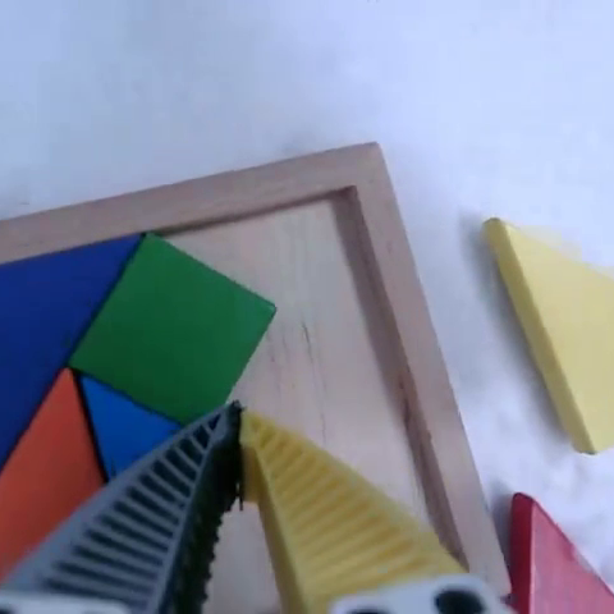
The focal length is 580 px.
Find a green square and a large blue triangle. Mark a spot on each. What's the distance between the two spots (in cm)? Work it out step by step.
Green square: at (177, 331), depth ≈ 13.2 cm
Large blue triangle: at (9, 322), depth ≈ 12.7 cm
Gap across the image ≈ 3.6 cm
Depth gap = 13.2 - 12.7 = 0.5 cm
Straight-line distance = √(gap across the image² + depth gap²) = √(3.6² + 0.5²) = 3.6 cm
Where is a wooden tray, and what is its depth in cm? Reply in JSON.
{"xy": [347, 370], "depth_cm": 14.8}
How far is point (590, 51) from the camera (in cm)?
16.6
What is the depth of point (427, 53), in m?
0.157
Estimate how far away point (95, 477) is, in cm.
12.9
